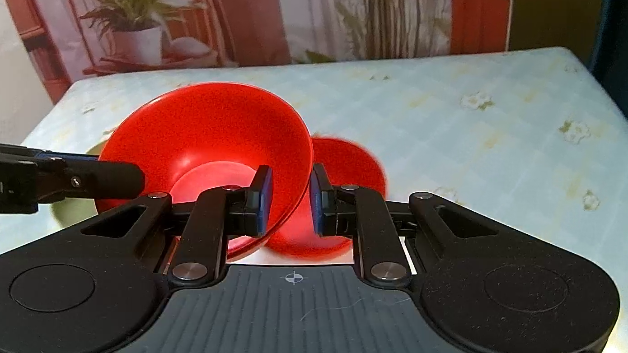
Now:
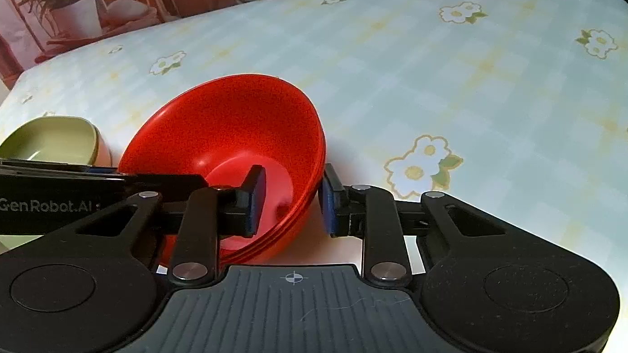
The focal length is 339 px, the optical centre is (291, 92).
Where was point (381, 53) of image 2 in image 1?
[415, 126]
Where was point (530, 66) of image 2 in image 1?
[521, 145]
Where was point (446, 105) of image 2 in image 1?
[458, 168]
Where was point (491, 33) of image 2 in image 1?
[496, 118]
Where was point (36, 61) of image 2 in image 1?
[84, 72]
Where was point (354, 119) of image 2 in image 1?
[394, 171]
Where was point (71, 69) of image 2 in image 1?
[136, 92]
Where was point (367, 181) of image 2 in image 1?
hidden
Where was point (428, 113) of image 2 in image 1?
[446, 172]
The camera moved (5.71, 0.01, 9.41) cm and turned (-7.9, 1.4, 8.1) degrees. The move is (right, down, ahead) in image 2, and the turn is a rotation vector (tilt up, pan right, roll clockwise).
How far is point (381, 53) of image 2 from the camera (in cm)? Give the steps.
Match in image 1: (415, 126)
Lens distortion: too large to triangulate
Estimated depth ≈ 27.0 cm
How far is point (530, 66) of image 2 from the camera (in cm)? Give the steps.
Match in image 1: (521, 145)
Lens distortion: too large to triangulate
Estimated depth ≈ 21.0 cm
